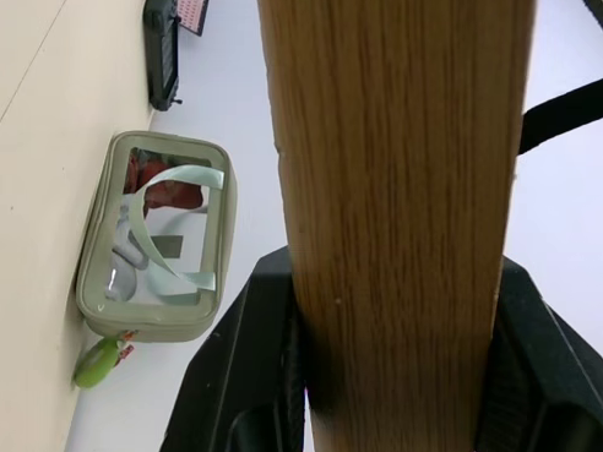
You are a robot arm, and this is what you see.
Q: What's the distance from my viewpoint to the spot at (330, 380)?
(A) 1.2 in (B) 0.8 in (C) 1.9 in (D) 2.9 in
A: (D)
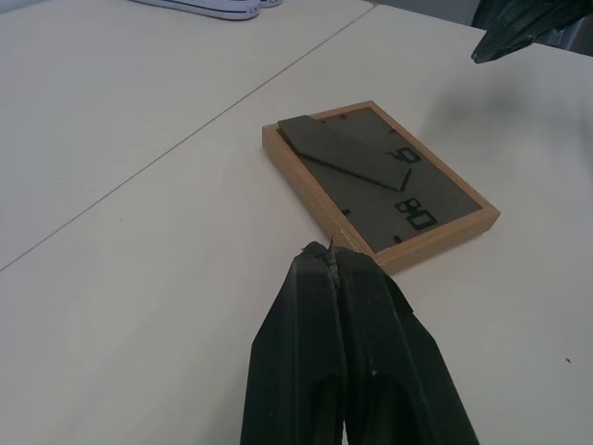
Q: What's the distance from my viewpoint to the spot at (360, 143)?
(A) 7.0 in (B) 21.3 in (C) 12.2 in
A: (C)
